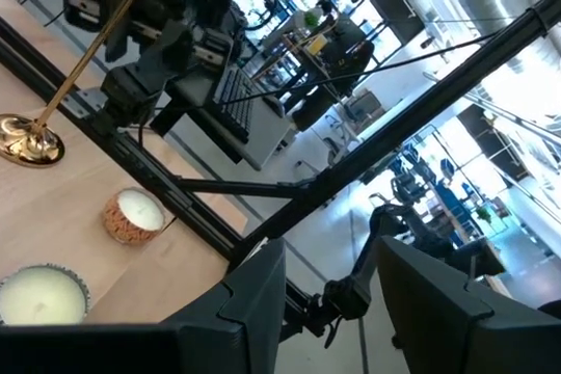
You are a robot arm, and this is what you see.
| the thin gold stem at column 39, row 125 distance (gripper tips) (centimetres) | 39.3 |
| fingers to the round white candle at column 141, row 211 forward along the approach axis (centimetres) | 24.2 |
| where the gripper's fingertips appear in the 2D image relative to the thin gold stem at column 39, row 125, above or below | below |
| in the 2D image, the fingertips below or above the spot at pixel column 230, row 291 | above |
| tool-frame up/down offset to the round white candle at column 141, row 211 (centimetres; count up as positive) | -9.3 |
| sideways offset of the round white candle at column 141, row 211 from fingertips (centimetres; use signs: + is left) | +18.3 |
